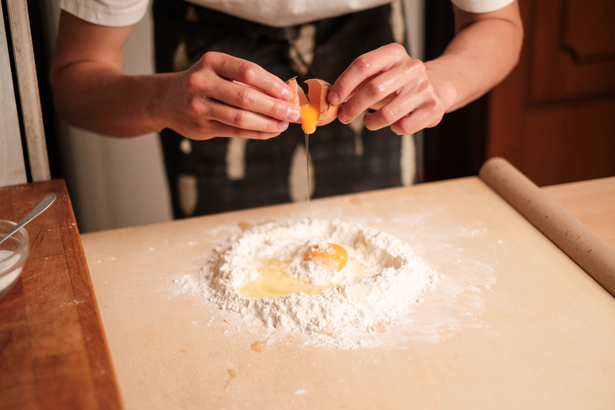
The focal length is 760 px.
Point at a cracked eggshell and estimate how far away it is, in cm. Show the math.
Location: (314, 98)
Endpoints: (290, 78), (336, 117)
Span in the image = √((336 − 290)² + (117 − 78)²) = 60 px
Actual span ≈ 6.2 cm
Depth = focal length × actual span ÷ span in the image = 760 × 6.2 ÷ 60 = 78.5 cm
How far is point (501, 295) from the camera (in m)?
0.768
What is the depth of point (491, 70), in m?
0.936
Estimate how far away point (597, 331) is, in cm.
71.6
